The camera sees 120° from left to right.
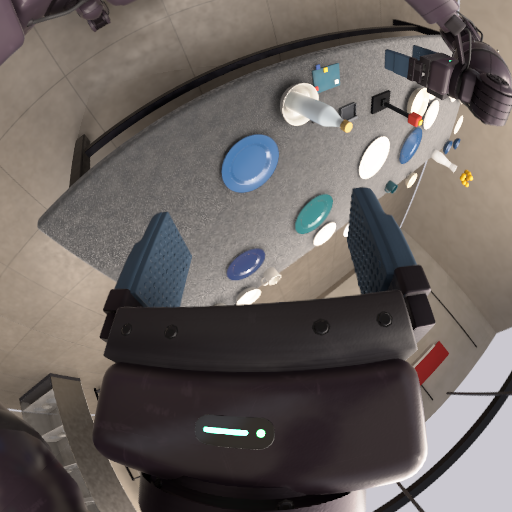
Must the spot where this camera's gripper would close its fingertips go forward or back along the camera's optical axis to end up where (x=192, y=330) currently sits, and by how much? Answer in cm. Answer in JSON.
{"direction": "back", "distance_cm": 6.3}

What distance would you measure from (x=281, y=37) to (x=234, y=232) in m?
1.340

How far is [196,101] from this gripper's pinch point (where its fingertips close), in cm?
64.0

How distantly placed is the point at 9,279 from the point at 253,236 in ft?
6.116

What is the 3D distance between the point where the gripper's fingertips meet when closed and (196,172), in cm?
70.2

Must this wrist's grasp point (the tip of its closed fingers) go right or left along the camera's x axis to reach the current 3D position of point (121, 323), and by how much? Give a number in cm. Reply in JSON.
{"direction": "left", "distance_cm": 4.9}

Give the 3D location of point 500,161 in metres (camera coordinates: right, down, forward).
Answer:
(4.033, -1.559, 2.350)

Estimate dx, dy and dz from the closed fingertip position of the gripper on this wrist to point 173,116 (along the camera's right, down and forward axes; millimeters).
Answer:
(-232, -370, 444)

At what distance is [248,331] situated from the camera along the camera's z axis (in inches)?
2.52

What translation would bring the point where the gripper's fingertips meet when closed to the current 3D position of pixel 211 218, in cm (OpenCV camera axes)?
(-17.8, -13.1, 81.3)

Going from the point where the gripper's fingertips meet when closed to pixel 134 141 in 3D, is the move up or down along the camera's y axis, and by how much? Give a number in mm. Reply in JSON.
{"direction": "up", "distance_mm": 298}

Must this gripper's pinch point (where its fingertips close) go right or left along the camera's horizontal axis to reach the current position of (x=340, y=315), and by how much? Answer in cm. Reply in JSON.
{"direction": "right", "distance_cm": 2.0}

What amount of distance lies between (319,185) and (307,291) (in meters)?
4.040

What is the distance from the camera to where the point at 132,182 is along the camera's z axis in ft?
2.111

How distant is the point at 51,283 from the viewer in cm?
145.8

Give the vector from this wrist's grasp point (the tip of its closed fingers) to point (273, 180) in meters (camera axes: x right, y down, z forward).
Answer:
(0.070, -0.297, 0.849)

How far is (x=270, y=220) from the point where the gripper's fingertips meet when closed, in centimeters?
105.1

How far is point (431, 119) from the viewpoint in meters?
1.312

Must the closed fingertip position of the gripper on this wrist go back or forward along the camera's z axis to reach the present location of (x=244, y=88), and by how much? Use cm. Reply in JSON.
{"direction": "forward", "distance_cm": 48.3}

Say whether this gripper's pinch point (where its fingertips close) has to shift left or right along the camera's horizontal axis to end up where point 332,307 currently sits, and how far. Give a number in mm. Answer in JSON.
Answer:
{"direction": "right", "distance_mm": 18}
